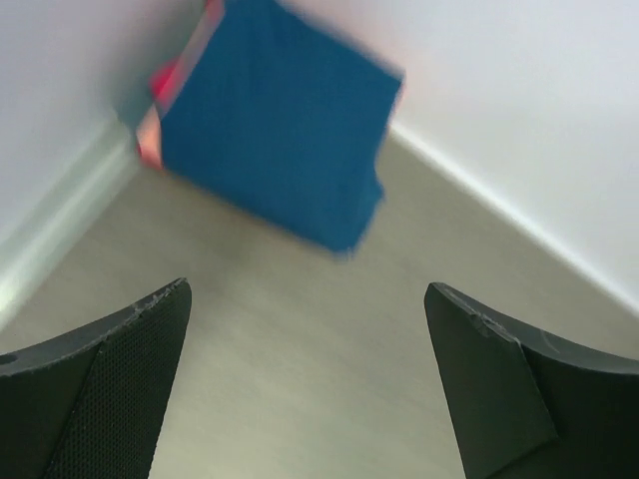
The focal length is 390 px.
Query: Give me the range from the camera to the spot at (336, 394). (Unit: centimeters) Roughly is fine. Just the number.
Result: 44
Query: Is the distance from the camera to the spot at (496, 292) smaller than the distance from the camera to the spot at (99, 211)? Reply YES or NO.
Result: NO
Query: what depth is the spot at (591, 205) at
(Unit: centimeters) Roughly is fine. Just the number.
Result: 50
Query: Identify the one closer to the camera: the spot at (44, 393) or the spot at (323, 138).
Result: spot at (44, 393)
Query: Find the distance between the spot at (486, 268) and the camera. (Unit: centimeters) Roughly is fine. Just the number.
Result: 57
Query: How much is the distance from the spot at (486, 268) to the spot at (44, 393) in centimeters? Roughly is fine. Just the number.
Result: 59
